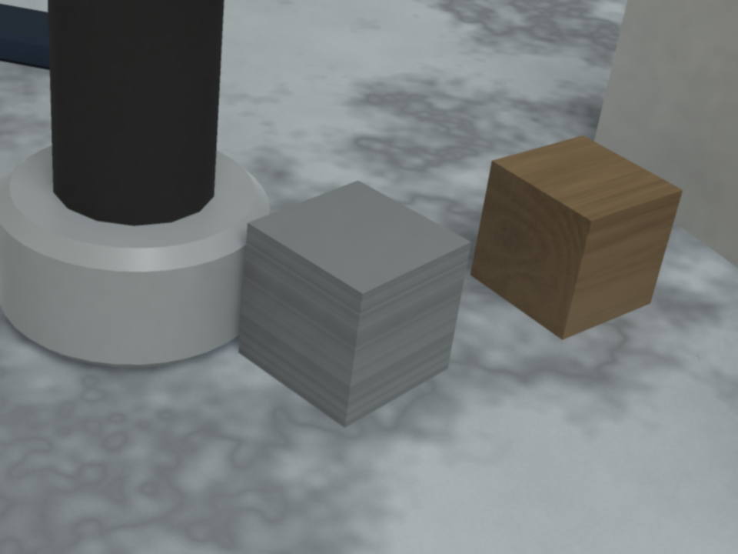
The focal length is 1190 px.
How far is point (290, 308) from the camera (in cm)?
28.8
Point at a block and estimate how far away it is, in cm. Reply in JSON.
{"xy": [350, 299], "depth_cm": 27.1}
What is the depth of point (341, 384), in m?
0.283
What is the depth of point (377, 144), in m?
0.424
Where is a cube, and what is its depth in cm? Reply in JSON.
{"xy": [573, 234], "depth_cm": 31.7}
